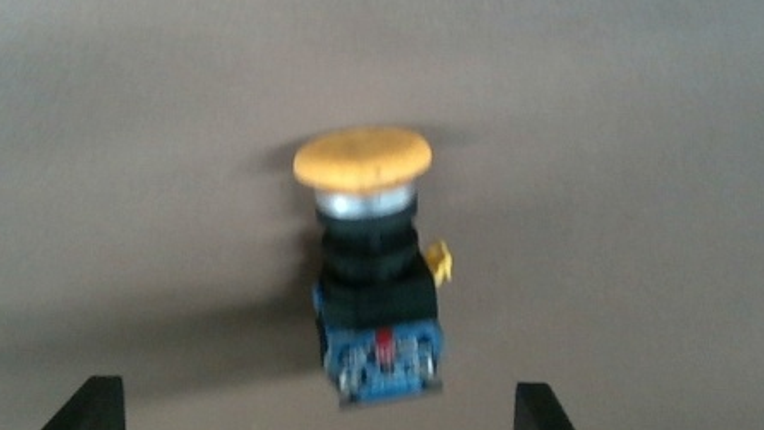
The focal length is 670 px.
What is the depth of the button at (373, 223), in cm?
19.5
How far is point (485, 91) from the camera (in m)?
0.205
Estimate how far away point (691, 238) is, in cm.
22.9
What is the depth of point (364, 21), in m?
0.194
